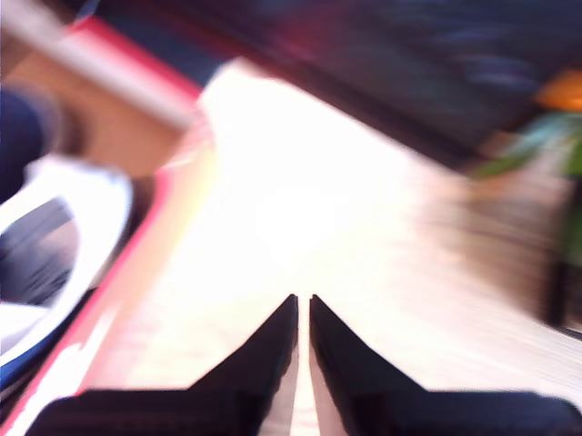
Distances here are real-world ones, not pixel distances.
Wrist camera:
est. distance the spot at pixel (394, 409) to the spot at pixel (62, 234)	24.2 cm
depth of the spot at pixel (455, 327)	30.2 cm
depth at the spot at pixel (62, 234)	24.4 cm
the spot at pixel (332, 231) distance from lens	31.6 cm
the spot at pixel (394, 409) distance from viewpoint	5.4 cm
the spot at pixel (200, 295) z-depth	30.1 cm
depth reading for the spot at pixel (458, 323)	30.3 cm
Euclidean the spot at pixel (455, 327)–the spot at pixel (458, 323)	0.4 cm
